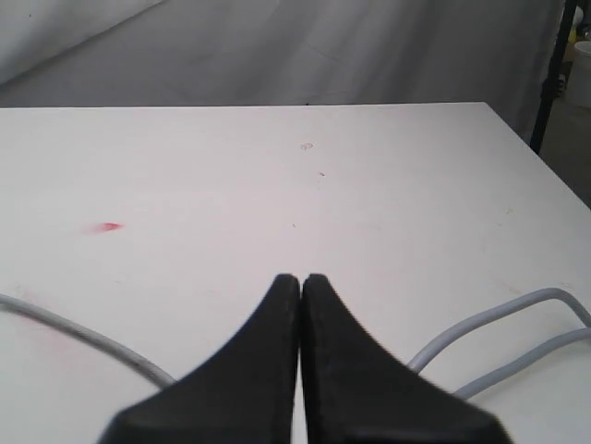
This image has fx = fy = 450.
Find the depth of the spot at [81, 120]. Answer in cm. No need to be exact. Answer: 63 centimetres
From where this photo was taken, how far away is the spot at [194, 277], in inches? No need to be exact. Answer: 15 inches
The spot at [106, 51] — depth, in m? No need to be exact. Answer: 0.87 metres
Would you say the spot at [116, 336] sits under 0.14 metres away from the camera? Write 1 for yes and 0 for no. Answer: 0
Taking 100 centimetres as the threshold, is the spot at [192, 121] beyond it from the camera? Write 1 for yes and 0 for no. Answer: 0
